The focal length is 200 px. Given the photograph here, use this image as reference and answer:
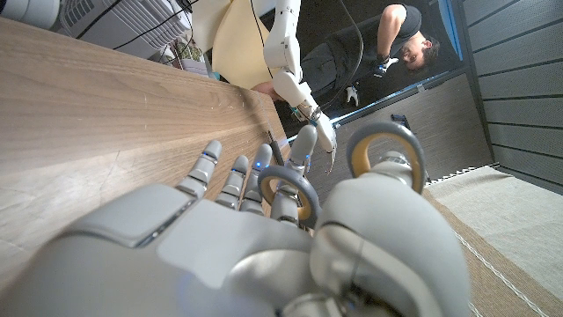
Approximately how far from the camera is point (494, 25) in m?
1.46

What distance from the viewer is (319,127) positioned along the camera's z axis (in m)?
0.59

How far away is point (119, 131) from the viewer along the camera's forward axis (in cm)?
19.8

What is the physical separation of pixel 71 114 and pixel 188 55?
1.57 m

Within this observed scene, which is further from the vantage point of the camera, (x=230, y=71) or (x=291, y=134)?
(x=291, y=134)

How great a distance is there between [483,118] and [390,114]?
2.540 feet

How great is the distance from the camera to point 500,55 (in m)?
1.48

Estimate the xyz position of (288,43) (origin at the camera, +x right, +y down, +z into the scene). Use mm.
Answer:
(10, -279, 486)

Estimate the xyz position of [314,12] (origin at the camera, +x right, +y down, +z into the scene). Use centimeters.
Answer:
(27.0, -128.7, 179.1)

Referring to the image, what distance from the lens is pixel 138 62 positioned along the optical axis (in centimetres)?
25.1

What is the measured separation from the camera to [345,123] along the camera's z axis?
1991mm

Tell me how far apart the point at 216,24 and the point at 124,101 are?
176.8 cm

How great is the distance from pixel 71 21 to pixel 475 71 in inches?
107.38

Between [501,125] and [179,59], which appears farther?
[501,125]

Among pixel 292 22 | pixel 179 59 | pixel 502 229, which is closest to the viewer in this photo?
pixel 292 22

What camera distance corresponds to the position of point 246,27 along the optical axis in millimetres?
1621

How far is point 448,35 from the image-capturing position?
1712 millimetres
